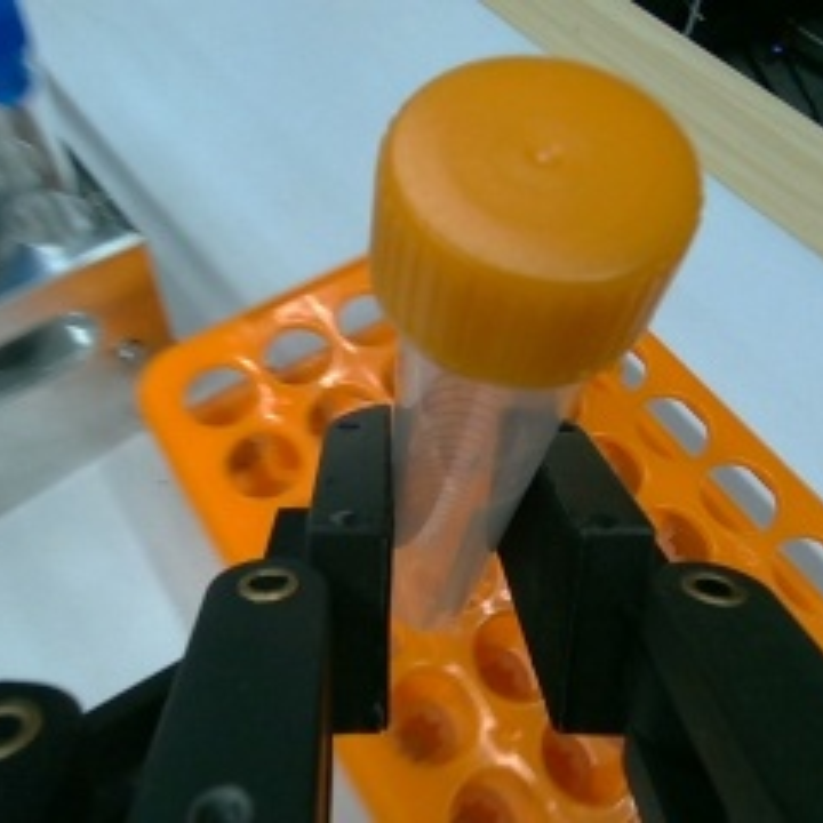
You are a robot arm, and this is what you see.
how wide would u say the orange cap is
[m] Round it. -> Maybe 0.02 meters.
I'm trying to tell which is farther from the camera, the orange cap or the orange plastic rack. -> The farther one is the orange plastic rack.
